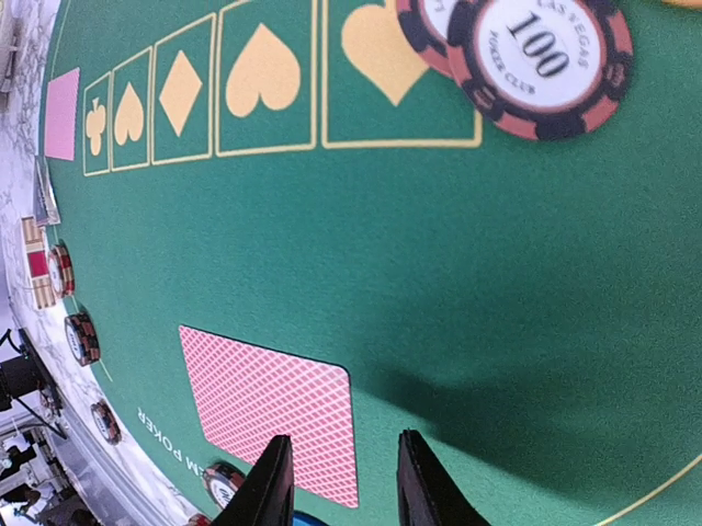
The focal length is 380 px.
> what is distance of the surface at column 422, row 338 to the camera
about 9.5 cm
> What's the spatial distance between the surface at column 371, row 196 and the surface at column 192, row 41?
about 9.7 cm
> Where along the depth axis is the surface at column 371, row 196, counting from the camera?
about 9.5 cm
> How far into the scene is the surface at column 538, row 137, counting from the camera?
about 6.8 cm
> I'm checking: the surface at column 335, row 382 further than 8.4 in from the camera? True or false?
false
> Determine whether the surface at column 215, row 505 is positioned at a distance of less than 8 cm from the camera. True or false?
false
